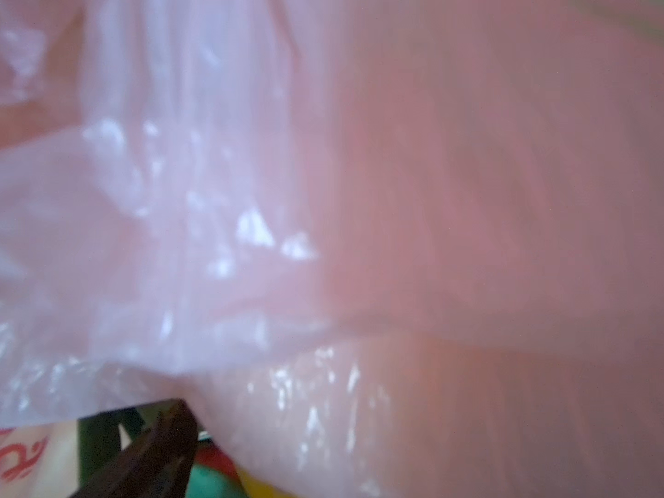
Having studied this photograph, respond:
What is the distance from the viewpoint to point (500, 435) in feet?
0.292

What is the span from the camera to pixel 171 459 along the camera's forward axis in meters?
0.084

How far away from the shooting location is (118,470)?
0.070 meters

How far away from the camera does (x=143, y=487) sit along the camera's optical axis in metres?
0.074

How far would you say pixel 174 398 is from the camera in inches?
3.85

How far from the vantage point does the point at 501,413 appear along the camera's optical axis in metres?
0.088

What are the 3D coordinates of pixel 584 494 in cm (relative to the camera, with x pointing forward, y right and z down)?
(5.9, 4.9, 4.4)

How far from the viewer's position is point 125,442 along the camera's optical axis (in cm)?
10.9

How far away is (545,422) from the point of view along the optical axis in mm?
105

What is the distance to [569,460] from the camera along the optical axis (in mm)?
101
